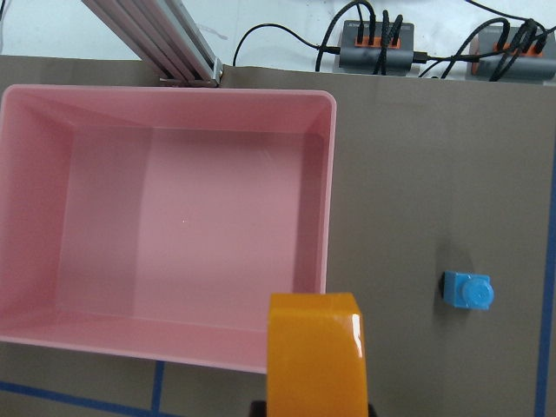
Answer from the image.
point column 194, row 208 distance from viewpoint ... 45.5 centimeters
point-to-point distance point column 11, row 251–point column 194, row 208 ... 18.5 centimeters
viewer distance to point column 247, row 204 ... 44.8 centimeters
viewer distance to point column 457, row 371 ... 40.8 centimeters
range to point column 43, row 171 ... 43.6 centimeters
